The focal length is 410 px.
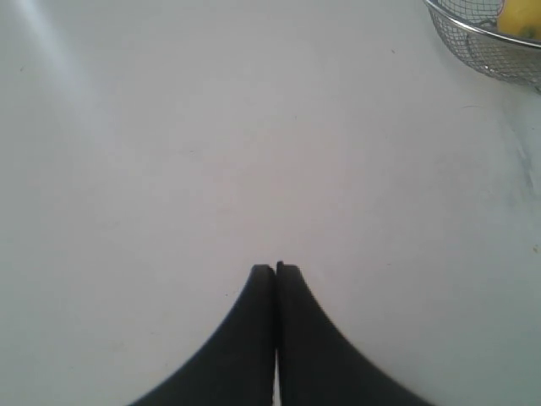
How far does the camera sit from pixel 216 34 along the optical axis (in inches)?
16.82

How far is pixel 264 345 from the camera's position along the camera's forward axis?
0.08 m

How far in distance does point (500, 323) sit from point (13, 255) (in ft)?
0.92

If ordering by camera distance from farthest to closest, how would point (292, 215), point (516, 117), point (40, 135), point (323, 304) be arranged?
point (40, 135) > point (516, 117) > point (292, 215) > point (323, 304)

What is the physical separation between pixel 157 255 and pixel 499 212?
207 mm

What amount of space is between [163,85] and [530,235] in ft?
0.99

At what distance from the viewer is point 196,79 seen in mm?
376

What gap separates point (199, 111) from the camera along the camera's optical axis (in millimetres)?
344

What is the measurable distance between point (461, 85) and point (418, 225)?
0.15 meters

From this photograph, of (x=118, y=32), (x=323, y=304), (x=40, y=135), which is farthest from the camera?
(x=118, y=32)

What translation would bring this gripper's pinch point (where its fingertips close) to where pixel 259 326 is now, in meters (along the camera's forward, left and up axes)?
(-0.036, 0.004, 0.004)

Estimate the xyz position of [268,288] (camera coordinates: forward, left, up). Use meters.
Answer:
(0.099, 0.000, -0.025)

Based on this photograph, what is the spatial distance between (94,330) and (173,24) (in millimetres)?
333

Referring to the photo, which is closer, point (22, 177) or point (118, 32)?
point (22, 177)

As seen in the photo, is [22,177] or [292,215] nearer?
[292,215]

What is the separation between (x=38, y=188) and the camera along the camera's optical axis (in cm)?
29.9

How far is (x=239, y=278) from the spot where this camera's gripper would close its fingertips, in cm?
12.2

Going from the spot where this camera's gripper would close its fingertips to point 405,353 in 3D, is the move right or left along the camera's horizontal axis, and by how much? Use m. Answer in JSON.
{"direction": "right", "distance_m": 0.064}

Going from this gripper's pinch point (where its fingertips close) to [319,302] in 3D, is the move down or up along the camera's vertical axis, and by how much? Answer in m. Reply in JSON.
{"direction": "down", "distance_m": 0.032}

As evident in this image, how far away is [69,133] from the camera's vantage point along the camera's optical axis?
1.110 ft

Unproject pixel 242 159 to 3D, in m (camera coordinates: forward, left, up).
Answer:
(0.302, 0.020, 0.018)

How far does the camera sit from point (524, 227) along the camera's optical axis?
0.24 m

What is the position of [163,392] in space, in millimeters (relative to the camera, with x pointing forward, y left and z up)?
(62, 15, -31)

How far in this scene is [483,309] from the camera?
214mm

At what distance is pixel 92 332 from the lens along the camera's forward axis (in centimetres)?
22.4

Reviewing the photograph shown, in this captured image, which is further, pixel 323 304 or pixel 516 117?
pixel 516 117

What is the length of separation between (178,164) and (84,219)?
7.2 cm
